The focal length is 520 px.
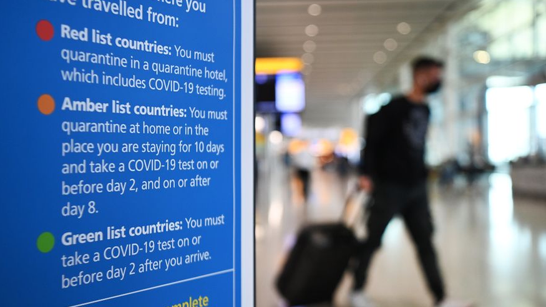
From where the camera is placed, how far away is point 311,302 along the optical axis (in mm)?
3818

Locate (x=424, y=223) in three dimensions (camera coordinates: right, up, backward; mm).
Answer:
(1069, -490, -3686)

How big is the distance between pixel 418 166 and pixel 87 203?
9.81 ft

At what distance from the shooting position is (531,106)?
18.2m

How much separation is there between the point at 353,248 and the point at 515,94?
1796cm

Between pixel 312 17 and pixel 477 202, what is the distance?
336 inches

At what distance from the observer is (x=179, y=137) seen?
1.26 meters

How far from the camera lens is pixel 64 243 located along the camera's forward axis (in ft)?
3.45

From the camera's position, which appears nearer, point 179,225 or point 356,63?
point 179,225

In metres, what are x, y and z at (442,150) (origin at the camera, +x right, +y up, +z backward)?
(7.97, 0.16, -24.64)

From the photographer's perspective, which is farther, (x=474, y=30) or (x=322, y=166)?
(x=322, y=166)

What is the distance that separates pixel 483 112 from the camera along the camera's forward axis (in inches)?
814

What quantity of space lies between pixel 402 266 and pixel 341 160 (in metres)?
24.8

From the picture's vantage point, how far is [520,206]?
11351mm

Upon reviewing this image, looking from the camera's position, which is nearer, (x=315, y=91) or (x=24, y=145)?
(x=24, y=145)

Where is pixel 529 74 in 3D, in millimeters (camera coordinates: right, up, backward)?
(7991, 2461, -16326)

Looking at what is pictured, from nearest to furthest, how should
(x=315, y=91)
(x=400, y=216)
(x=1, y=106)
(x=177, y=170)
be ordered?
(x=1, y=106)
(x=177, y=170)
(x=400, y=216)
(x=315, y=91)

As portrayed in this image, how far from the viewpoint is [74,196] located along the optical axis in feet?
3.49

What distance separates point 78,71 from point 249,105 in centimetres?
50

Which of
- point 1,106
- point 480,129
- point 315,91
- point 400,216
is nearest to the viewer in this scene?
point 1,106

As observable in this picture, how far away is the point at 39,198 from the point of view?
1006mm

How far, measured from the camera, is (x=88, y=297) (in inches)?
43.1

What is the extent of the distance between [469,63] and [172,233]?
22.1m
